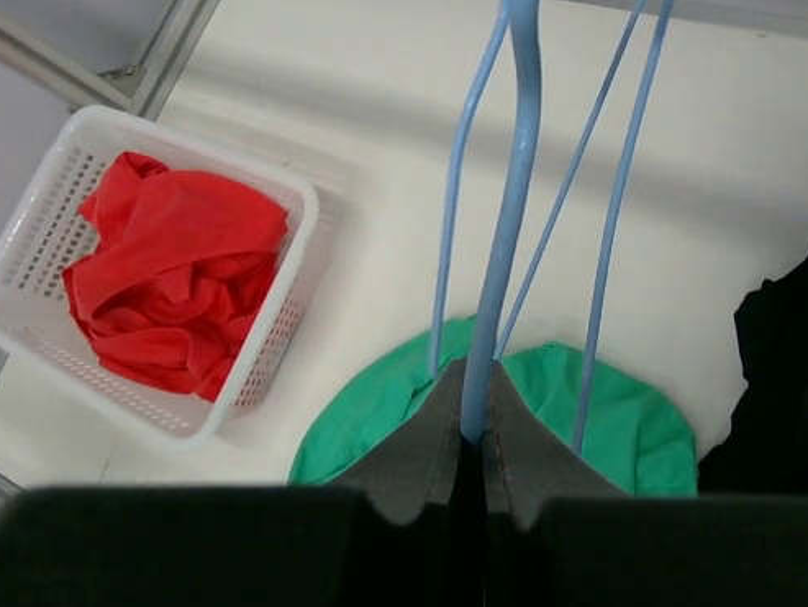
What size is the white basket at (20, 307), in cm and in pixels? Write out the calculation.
True size ≈ 26.4 cm
Opposite edges: (90, 403), (214, 146)
Size in the image = √((214 - 90)² + (403 - 146)²) = 285 px
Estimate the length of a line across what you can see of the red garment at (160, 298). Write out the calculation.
True size ≈ 21.4 cm
Opposite edges: (138, 381), (196, 170)
Size in the image = √((196 - 138)² + (381 - 170)²) = 219 px
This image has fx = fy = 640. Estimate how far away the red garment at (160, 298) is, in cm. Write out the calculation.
Depth = focal length · true size / size in the image = 640 · 21.4 / 219 = 62.5 cm
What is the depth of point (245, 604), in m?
0.03
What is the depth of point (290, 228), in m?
0.65
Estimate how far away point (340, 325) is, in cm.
64.8
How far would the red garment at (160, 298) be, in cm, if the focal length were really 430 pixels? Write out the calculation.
Depth = focal length · true size / size in the image = 430 · 21.4 / 219 = 42.0 cm
